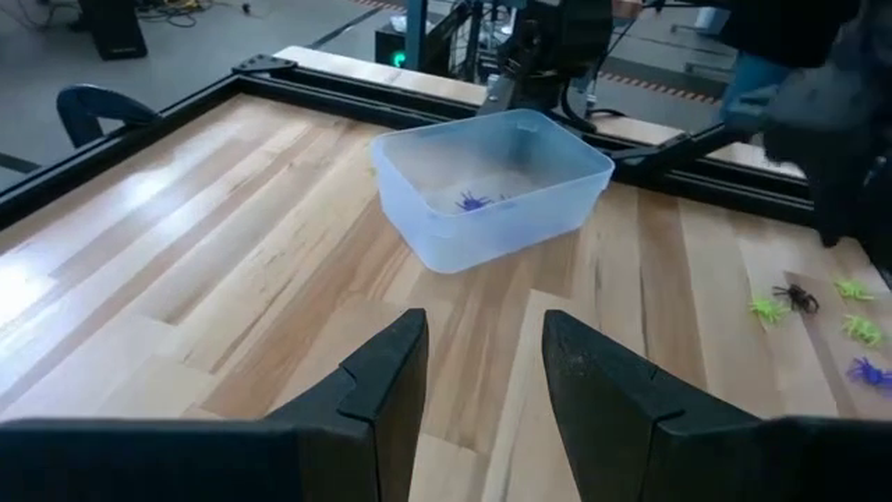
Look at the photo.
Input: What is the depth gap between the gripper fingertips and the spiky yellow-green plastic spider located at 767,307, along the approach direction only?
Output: 24.2 cm
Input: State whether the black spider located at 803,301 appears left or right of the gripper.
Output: right
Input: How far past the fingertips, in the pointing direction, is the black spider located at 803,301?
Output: 25.3 cm
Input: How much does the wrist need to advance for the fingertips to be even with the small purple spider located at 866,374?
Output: 18.6 cm
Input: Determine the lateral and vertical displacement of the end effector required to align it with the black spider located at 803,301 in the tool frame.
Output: 29.4 cm right, 11.4 cm down
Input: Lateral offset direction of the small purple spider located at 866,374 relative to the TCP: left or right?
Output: right
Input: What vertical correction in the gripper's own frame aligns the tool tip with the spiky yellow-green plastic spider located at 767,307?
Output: 11.4 cm down
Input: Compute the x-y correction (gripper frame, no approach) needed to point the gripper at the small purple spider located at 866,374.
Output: 29.9 cm right, 14.1 cm down
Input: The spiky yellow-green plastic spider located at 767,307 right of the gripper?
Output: yes
